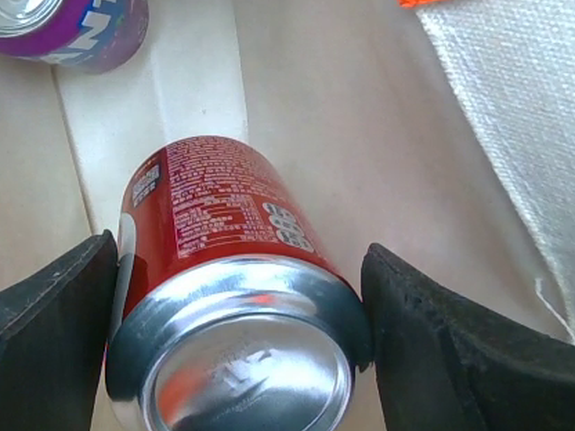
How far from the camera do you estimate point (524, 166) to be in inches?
4.22

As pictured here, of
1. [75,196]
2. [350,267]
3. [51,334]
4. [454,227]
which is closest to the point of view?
[51,334]

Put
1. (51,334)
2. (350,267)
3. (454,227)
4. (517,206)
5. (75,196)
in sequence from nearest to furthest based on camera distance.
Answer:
(51,334)
(517,206)
(454,227)
(350,267)
(75,196)

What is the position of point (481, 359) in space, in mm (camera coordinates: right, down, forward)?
(26, 19, 75)

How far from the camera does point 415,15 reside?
104 millimetres

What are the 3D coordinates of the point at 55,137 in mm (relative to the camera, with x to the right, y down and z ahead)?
(-131, -44, 296)

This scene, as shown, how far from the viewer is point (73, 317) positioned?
10.4 cm

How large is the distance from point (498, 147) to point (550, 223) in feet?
0.062

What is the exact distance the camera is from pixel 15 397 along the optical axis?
0.079 metres

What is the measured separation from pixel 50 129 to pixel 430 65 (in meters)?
0.241

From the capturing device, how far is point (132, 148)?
1.026ft

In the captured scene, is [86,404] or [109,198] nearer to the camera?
[86,404]

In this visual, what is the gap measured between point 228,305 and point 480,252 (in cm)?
7.0

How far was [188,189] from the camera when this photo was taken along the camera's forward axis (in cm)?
14.8

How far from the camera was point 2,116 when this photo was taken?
0.245m

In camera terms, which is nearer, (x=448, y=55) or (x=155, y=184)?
(x=448, y=55)

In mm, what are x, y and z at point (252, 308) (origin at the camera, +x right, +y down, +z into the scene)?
(-7, 19, 112)

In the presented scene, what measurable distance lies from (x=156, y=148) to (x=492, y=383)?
0.887 feet

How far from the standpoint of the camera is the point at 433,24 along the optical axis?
101 millimetres

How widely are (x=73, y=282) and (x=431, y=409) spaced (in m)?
0.071

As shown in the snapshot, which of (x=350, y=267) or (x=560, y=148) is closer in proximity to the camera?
(x=560, y=148)

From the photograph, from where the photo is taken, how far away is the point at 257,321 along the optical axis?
113 millimetres

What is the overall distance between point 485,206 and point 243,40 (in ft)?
0.671
